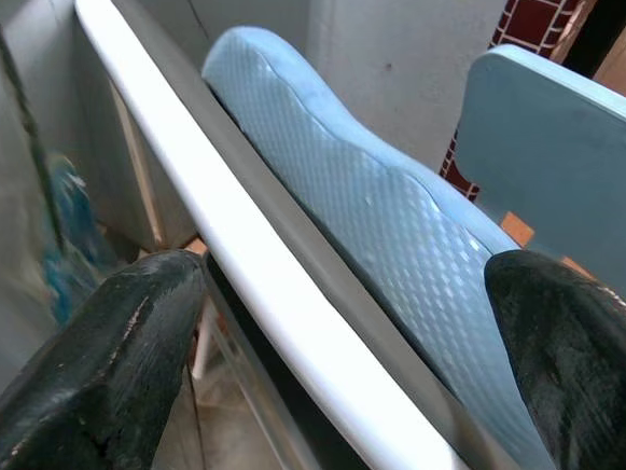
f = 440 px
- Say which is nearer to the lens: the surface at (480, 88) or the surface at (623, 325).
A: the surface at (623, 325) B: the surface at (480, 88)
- A
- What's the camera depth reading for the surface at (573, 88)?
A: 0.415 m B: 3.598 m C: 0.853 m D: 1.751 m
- A
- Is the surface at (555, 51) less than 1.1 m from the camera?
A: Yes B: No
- A
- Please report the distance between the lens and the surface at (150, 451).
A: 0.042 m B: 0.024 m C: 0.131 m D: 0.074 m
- D
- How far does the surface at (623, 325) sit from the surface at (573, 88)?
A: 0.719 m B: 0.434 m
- B
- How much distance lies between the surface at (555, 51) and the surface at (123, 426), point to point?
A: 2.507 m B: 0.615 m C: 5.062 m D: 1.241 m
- B
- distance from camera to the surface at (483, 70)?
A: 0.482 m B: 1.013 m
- A
